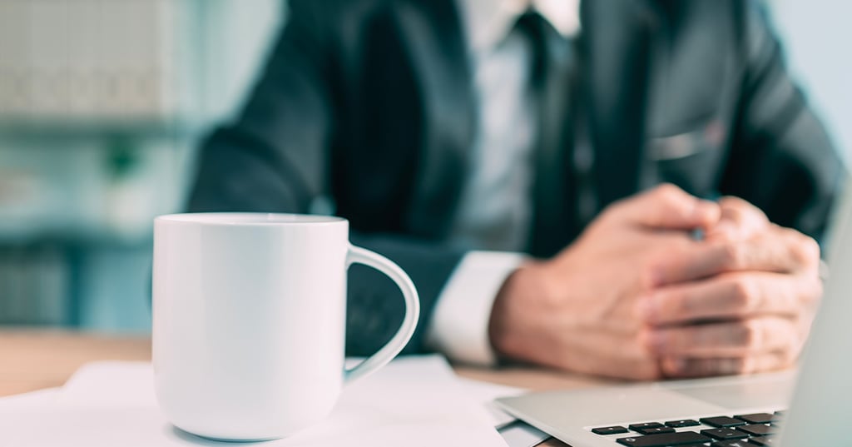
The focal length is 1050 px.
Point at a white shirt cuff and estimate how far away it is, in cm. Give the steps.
Pixel: (470, 306)
Endpoints: (450, 358), (492, 251)
Size in the image = √((492 - 450)² + (358 - 251)²) = 115 px
True size ≈ 6.8 cm
Depth = focal length · true size / size in the image = 1050 · 6.8 / 115 = 62.1 cm
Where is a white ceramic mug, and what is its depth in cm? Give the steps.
Pixel: (257, 320)
Endpoints: (163, 408), (347, 239)
Size in the image = √((347 - 163)² + (408 - 239)²) = 250 px
True size ≈ 10.2 cm
Depth = focal length · true size / size in the image = 1050 · 10.2 / 250 = 42.8 cm
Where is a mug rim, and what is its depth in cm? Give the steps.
Pixel: (251, 218)
Endpoints: (154, 218), (345, 220)
Size in the image = √((345 - 154)² + (220 - 218)²) = 191 px
True size ≈ 8.7 cm
Depth = focal length · true size / size in the image = 1050 · 8.7 / 191 = 47.8 cm
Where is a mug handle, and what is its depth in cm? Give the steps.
Pixel: (406, 320)
Endpoints: (381, 366), (388, 259)
Size in the image = √((388 - 381)² + (366 - 259)²) = 107 px
True size ≈ 4.7 cm
Depth = focal length · true size / size in the image = 1050 · 4.7 / 107 = 46.1 cm
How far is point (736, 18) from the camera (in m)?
0.902
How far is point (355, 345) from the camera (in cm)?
59.6
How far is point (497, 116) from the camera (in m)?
1.010
